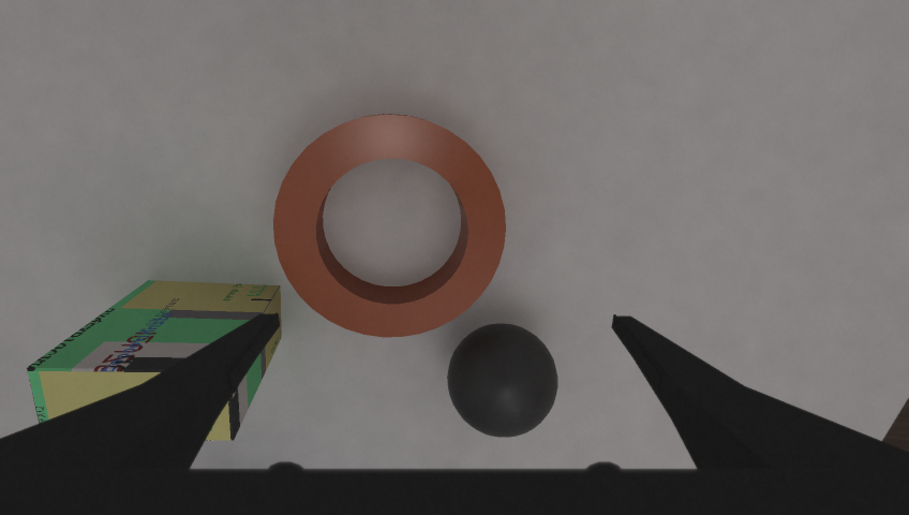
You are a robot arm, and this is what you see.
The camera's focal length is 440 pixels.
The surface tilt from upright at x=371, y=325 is 90°.
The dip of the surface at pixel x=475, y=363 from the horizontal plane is 64°.
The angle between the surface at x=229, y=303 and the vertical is 0°.
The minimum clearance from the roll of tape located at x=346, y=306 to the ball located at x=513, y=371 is 14 millimetres.
